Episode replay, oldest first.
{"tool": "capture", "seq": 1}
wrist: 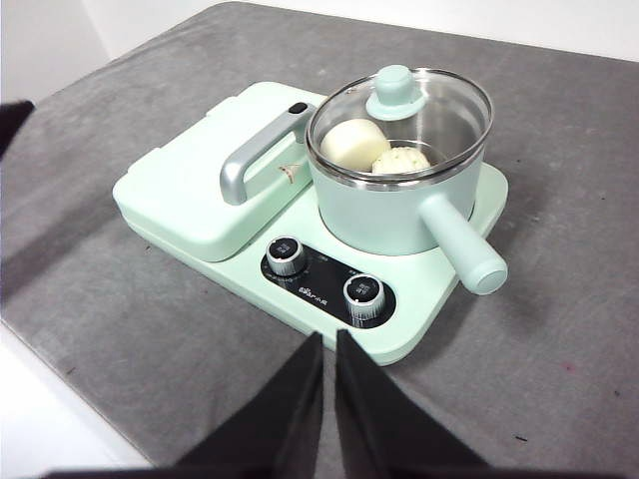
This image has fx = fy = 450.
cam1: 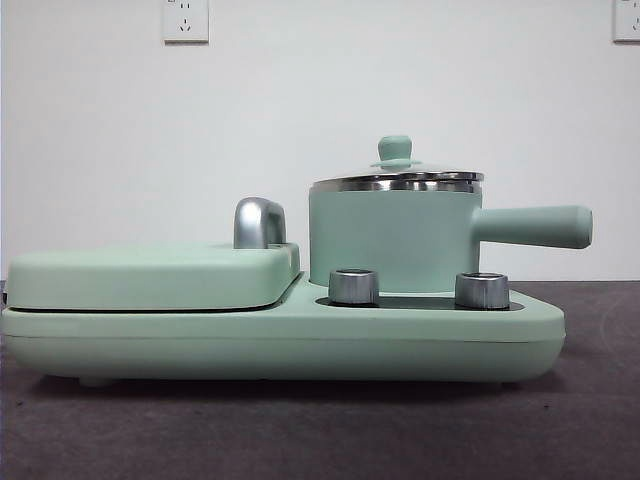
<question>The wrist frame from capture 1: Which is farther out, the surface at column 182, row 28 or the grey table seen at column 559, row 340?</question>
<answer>the surface at column 182, row 28</answer>
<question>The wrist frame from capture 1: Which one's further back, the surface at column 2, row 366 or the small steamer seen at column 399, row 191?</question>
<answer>the surface at column 2, row 366</answer>
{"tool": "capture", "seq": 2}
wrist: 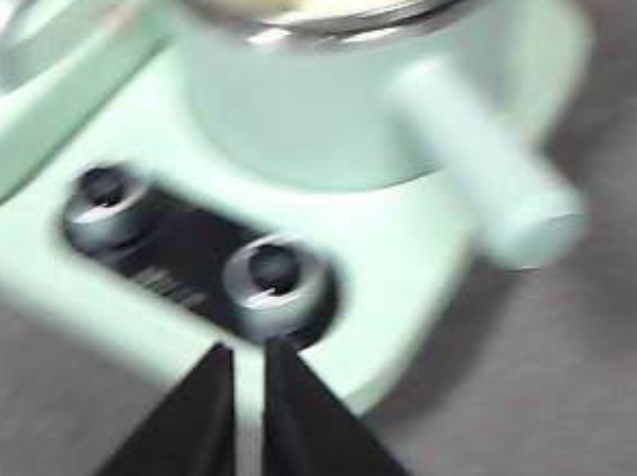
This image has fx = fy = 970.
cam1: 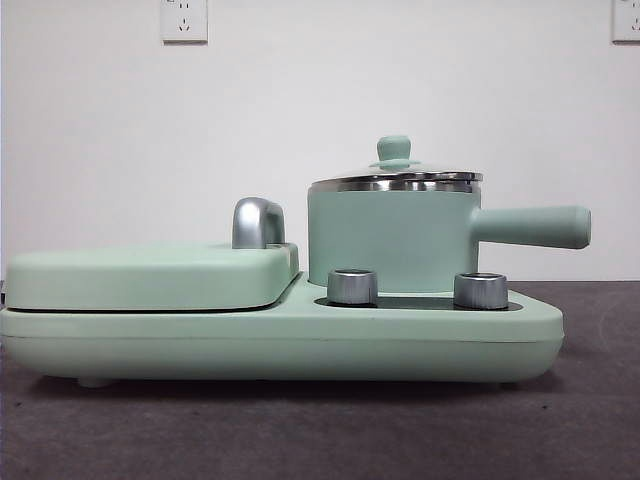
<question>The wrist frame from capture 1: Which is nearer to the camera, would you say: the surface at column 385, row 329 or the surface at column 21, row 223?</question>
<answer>the surface at column 385, row 329</answer>
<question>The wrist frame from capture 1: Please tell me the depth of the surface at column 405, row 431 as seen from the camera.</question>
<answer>0.075 metres</answer>
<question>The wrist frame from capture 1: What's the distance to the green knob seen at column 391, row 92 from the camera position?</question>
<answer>0.356 metres</answer>
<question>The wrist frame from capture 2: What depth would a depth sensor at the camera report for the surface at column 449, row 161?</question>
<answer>0.338 metres</answer>
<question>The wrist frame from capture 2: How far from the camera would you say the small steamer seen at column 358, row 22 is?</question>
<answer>0.343 metres</answer>
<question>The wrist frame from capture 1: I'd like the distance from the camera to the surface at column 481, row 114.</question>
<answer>0.367 metres</answer>
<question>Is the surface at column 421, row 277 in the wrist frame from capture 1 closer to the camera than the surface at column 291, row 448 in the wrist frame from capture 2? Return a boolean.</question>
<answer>false</answer>
